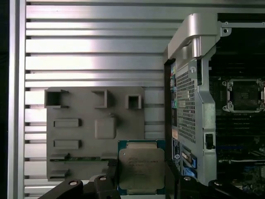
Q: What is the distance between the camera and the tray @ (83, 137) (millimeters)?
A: 367 mm.
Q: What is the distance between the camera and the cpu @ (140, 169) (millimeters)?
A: 151 mm.
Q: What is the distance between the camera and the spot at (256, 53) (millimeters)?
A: 358 mm.
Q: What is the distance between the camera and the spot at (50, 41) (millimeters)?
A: 377 mm.
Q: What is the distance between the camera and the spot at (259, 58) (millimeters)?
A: 366 mm.
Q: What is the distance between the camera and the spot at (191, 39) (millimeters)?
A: 225 mm.
